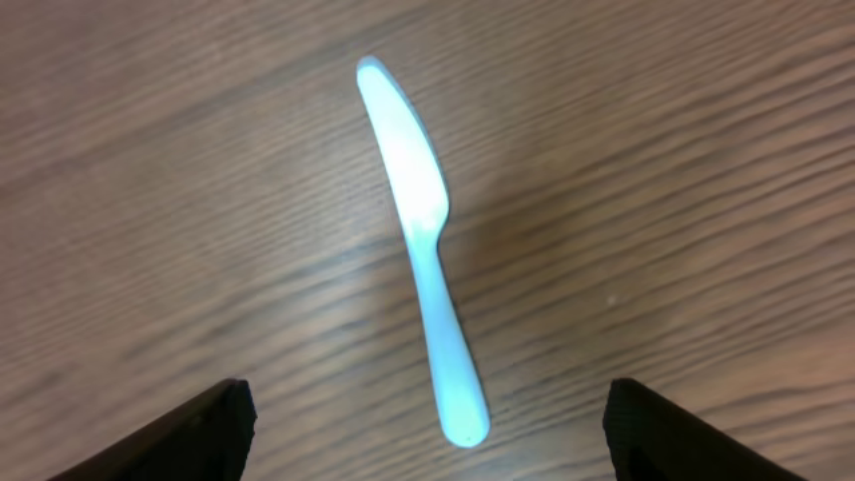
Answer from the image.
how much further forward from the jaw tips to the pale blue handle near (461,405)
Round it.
7 centimetres
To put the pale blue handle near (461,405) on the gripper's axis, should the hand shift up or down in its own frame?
down
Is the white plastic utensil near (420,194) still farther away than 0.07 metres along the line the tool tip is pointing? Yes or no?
yes
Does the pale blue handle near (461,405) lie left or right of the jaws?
right
